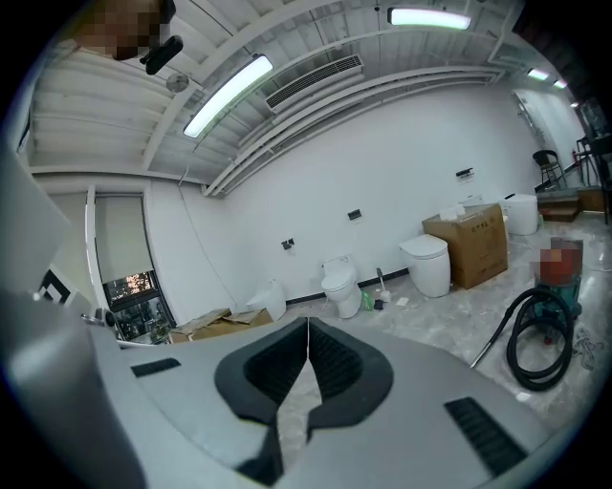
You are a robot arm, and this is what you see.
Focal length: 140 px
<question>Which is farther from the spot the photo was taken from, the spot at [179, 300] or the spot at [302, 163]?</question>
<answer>the spot at [302, 163]</answer>
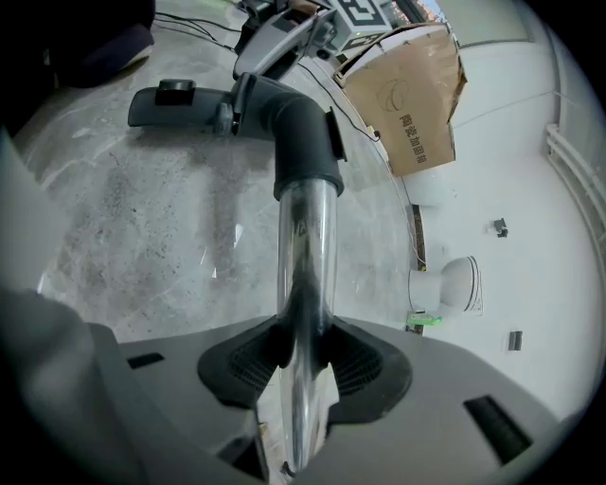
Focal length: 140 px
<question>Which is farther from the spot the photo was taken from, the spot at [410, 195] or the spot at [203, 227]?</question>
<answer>the spot at [410, 195]</answer>
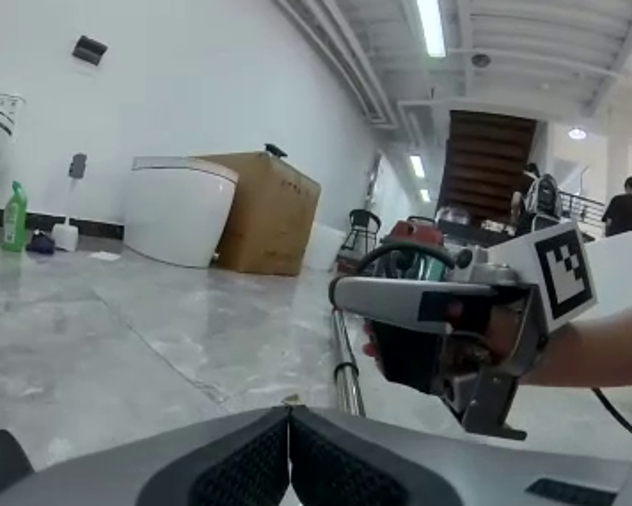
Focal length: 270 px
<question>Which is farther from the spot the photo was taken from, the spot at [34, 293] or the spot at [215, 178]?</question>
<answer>the spot at [215, 178]</answer>
